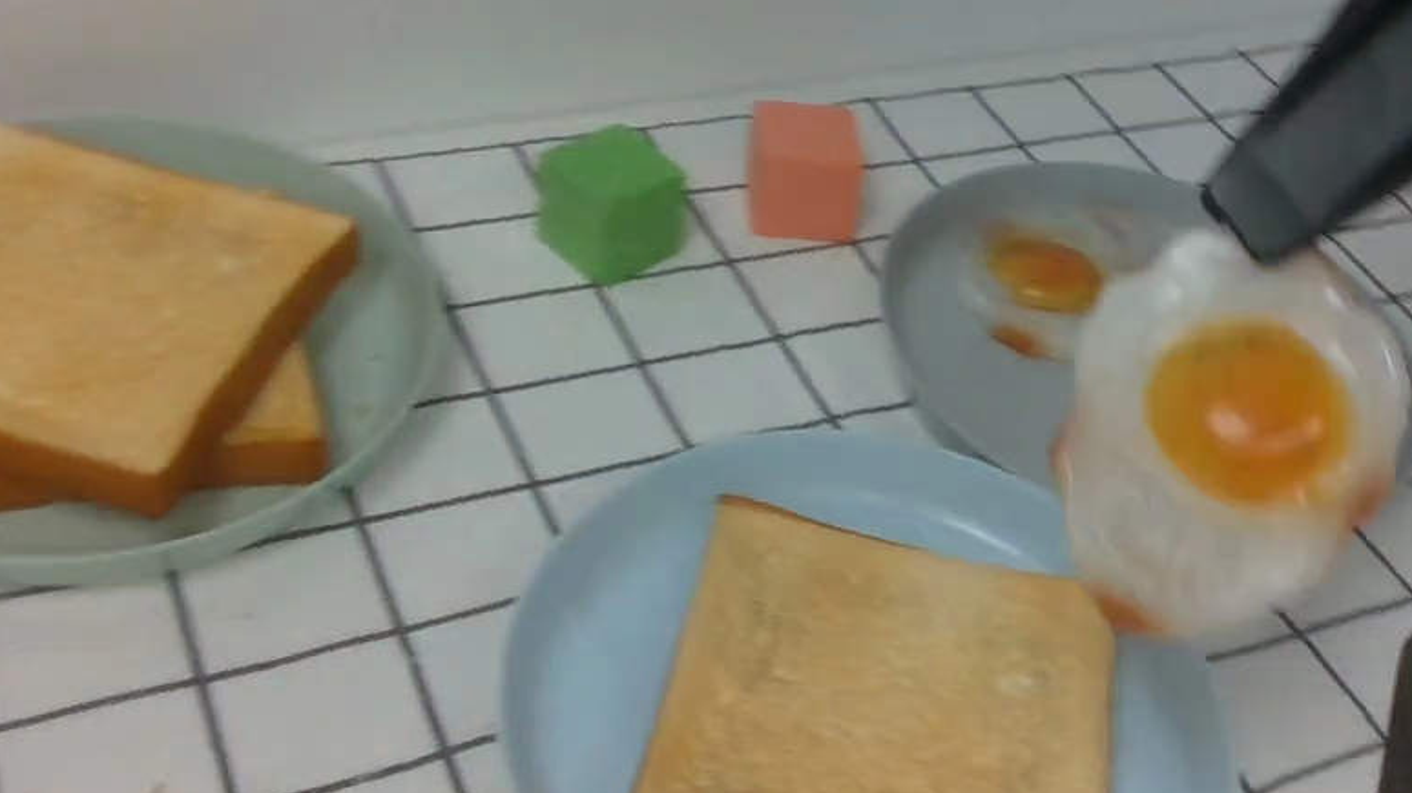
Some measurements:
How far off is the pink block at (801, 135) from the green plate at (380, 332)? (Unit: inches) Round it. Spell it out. seven inches
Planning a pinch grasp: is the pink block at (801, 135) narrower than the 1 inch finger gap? no
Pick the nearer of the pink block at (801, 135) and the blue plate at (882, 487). the blue plate
